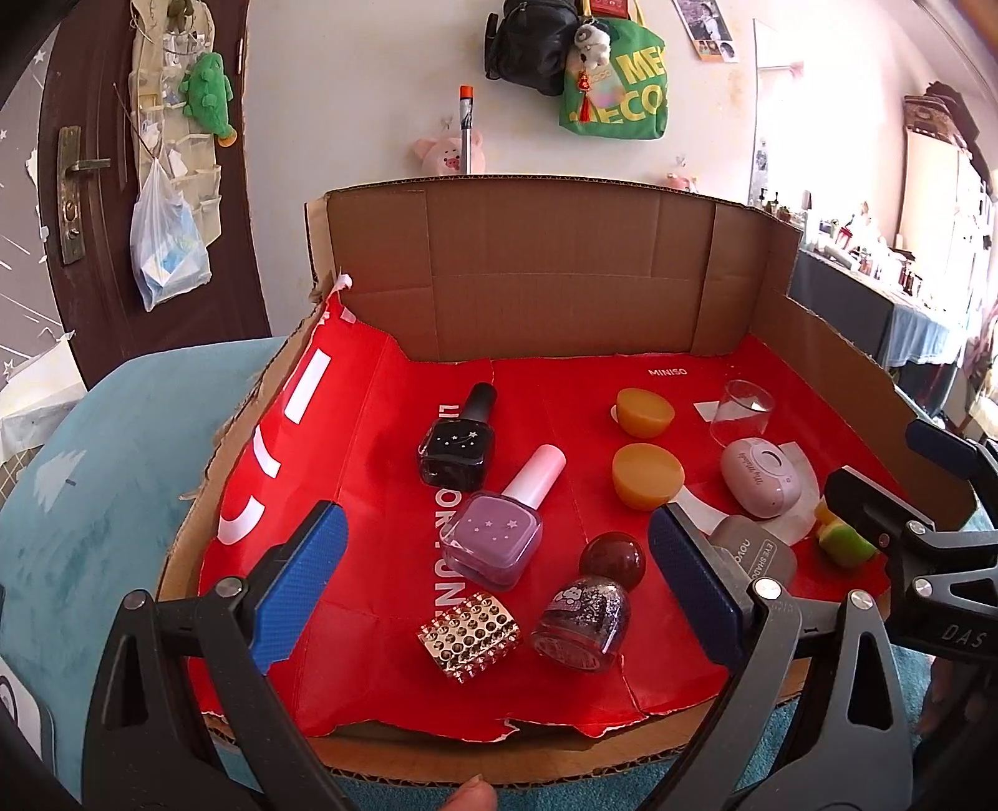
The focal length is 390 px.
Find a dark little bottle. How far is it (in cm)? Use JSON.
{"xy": [455, 451], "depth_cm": 18.1}
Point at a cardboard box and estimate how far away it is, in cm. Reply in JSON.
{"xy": [500, 266], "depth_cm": 25.2}
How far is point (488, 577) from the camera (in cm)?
13.6
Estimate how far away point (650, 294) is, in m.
0.269
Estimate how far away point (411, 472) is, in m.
0.196
